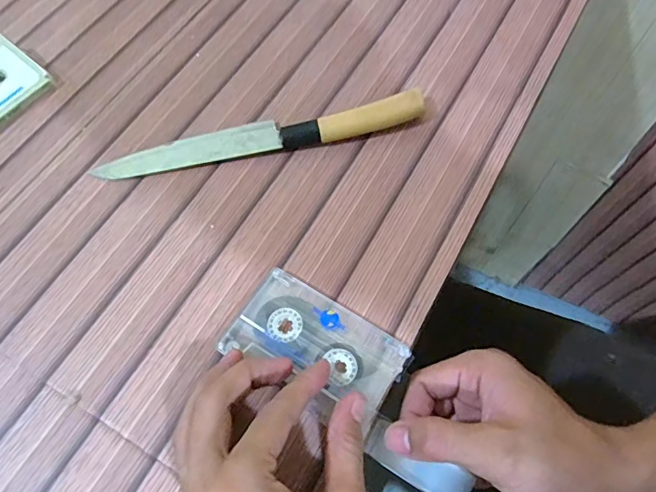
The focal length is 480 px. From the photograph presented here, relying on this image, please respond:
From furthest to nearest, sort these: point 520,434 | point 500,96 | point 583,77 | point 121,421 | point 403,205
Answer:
point 583,77
point 500,96
point 403,205
point 121,421
point 520,434

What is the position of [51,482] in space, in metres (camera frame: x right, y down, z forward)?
(-0.155, 0.132, 0.271)

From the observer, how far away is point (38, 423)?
28.4cm

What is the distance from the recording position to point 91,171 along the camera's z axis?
361 millimetres

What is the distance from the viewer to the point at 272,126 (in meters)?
0.368

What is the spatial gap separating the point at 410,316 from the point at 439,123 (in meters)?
0.158

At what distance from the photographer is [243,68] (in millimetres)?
401

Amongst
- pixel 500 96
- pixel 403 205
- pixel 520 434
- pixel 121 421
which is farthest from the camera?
pixel 500 96

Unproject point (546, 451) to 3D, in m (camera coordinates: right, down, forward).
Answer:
(0.108, 0.101, 0.238)

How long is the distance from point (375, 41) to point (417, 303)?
0.238m

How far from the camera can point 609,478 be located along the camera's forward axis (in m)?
0.239

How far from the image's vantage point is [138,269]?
12.80 inches

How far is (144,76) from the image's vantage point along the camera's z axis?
404 mm

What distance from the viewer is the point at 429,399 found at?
289 mm

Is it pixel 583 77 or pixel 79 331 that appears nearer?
pixel 79 331

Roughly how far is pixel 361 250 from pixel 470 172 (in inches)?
3.91

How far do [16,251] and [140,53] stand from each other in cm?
19.6

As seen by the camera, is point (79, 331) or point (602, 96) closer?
point (79, 331)

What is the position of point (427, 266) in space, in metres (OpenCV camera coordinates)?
(0.065, 0.013, 0.317)

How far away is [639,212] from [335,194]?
0.635 m

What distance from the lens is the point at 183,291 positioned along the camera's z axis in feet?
1.041

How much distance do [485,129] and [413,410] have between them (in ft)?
0.698
